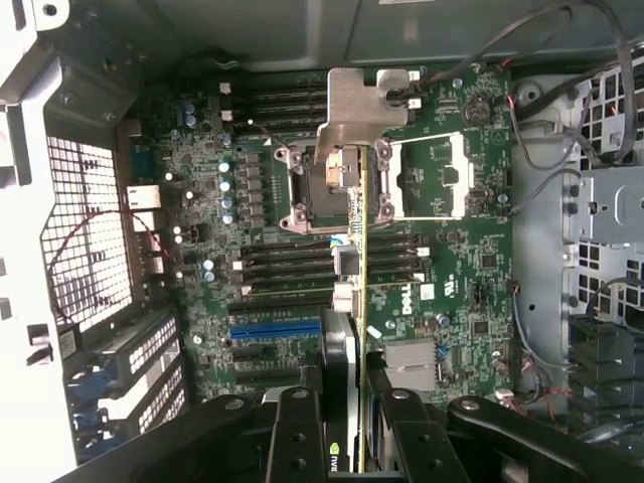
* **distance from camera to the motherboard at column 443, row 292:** 33.7 cm
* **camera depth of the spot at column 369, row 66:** 31.3 cm
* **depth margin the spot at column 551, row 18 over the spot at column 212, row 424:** 15.0 cm
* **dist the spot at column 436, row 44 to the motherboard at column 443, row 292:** 19.3 cm
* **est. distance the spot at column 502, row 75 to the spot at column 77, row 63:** 29.8 cm
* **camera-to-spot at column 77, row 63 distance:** 19.5 cm
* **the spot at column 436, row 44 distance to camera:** 28.2 cm
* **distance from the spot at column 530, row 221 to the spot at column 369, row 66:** 19.4 cm
